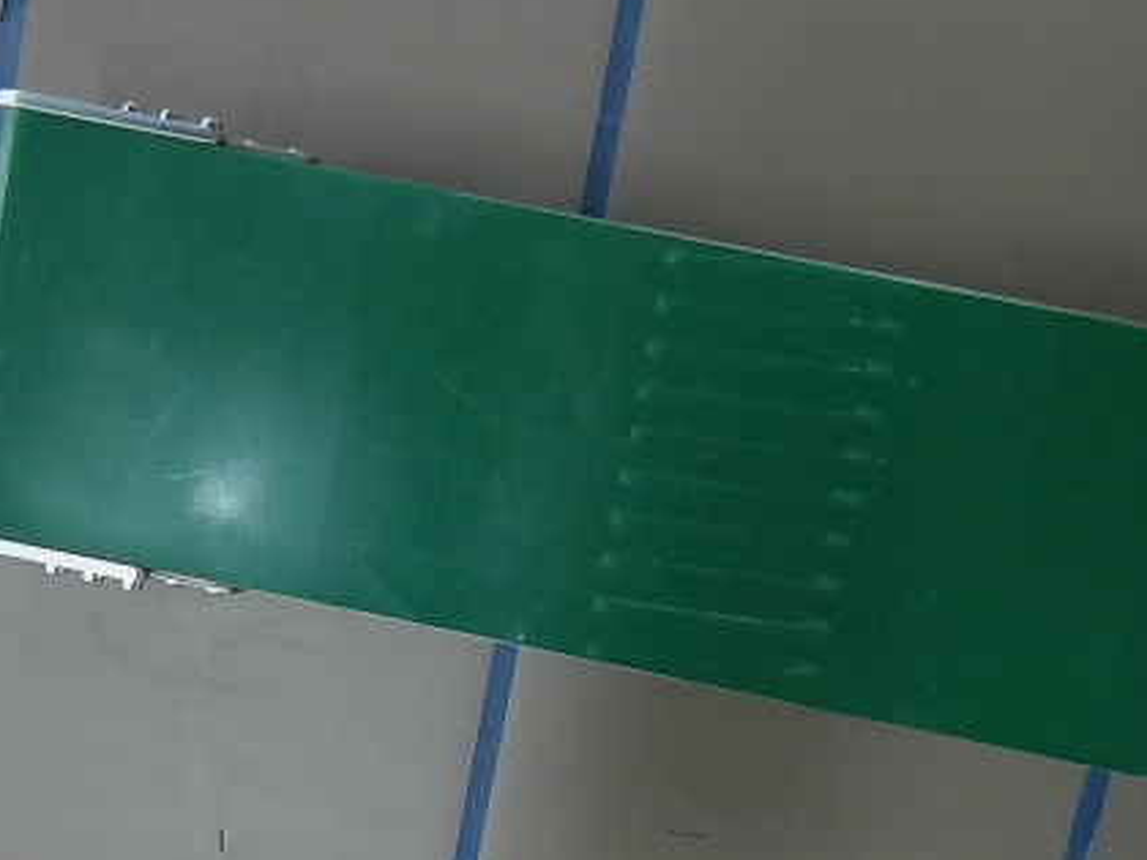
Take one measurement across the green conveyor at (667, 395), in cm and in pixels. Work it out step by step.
True size ≈ 14.5 cm
Edges: (616, 660), (697, 242)
Size in the image = √((697 - 616)² + (660 - 242)²) = 426 px
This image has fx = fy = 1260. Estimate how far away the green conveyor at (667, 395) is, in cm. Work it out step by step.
Distance = focal length × true size / size in the image = 1260 × 14.5 / 426 = 42.9 cm
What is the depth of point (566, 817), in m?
0.523
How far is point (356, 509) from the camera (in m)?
0.444
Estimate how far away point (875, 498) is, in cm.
42.8
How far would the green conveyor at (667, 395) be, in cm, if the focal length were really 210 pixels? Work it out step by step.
Distance = focal length × true size / size in the image = 210 × 14.5 / 426 = 7.1 cm
